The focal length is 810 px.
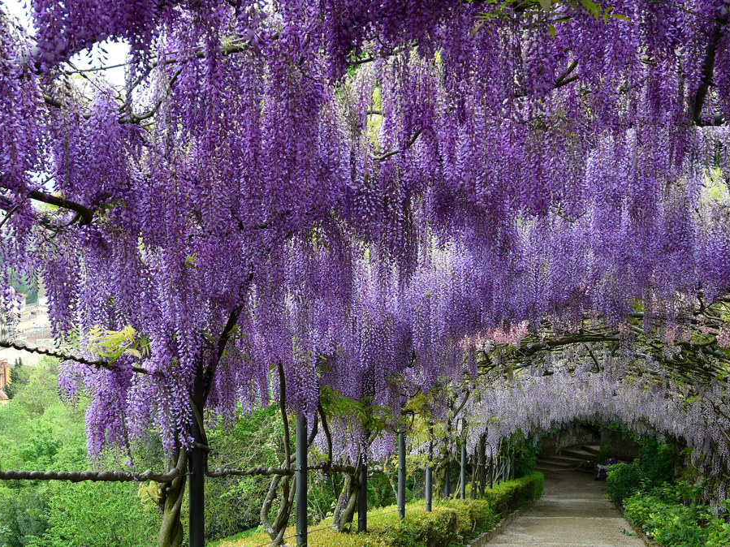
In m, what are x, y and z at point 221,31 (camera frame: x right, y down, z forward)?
(-0.48, -0.81, 2.68)

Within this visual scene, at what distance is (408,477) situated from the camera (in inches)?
700

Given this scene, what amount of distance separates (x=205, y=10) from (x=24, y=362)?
54.5m

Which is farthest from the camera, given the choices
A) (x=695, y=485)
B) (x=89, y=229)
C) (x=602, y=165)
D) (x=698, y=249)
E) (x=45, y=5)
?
(x=695, y=485)

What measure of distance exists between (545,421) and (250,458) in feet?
37.6

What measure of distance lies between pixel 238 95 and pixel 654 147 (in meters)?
2.34

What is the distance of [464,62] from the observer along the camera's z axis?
9.90 ft

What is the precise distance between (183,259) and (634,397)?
1491cm

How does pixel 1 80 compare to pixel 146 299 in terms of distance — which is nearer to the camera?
pixel 1 80

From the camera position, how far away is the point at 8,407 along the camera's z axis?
37560 millimetres

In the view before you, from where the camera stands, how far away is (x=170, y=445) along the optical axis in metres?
3.84

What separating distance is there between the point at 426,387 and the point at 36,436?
85.2ft

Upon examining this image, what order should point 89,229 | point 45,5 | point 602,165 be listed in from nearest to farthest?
point 45,5 → point 89,229 → point 602,165

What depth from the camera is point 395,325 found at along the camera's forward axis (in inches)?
294

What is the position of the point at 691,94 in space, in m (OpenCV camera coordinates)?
(1.35, -0.74, 3.49)

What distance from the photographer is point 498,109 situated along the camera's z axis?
3.39 meters

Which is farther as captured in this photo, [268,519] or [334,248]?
[268,519]

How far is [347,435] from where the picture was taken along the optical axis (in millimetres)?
8204

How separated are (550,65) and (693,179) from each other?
3.04m

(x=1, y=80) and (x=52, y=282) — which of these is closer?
(x=1, y=80)

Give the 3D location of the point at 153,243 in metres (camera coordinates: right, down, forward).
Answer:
(-0.84, -0.12, 3.18)

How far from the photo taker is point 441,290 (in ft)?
24.3

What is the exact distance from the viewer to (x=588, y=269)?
7.55m
